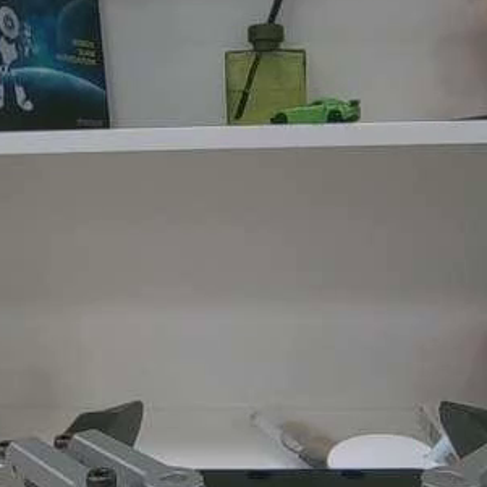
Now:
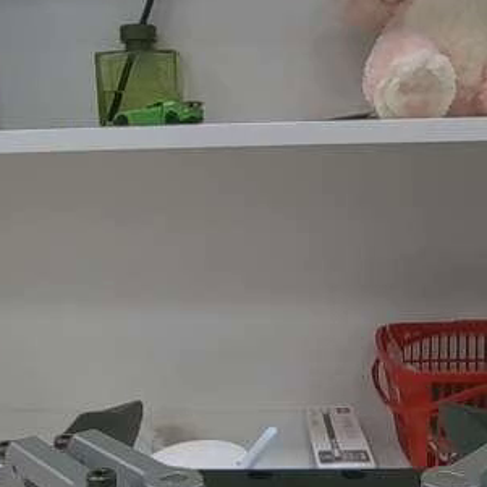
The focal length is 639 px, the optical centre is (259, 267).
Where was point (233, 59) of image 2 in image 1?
[356, 59]
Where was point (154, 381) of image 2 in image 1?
[266, 378]
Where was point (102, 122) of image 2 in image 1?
[230, 120]
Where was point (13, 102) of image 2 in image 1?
[133, 101]
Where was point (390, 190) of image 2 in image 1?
out of view
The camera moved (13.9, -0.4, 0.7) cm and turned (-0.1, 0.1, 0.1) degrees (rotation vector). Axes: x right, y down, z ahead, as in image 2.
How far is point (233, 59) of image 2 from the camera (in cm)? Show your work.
In image 1: (356, 59)
Lens distortion: small
Without the rotation = (356, 59) rotated by (0.1, -0.1, -0.1) degrees = (355, 58)
Disparity in x = 355 − 233 = 122 px
Pixels from centre = 355 − 259 = 96 px
Depth = (focal length × move right − pixels from centre × move ahead) / disparity = (639 × 13.9 − 96 × 0.7) / 122 = (8882.1 − 67.2) / 122 = 8814.9 / 122 = 72.3 cm
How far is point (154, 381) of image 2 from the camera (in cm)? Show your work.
In image 1: (266, 378)
Lens distortion: small
Without the rotation = (266, 378) rotated by (0.1, -0.1, -0.1) degrees = (265, 377)
Disparity in x = 265 − 154 = 111 px
Pixels from centre = 265 − 259 = 6 px
Depth = (focal length × move right − pixels from centre × move ahead) / disparity = (639 × 13.9 − 6 × 0.7) / 111 = (8882.1 − 4.2) / 111 = 8877.9 / 111 = 80.0 cm
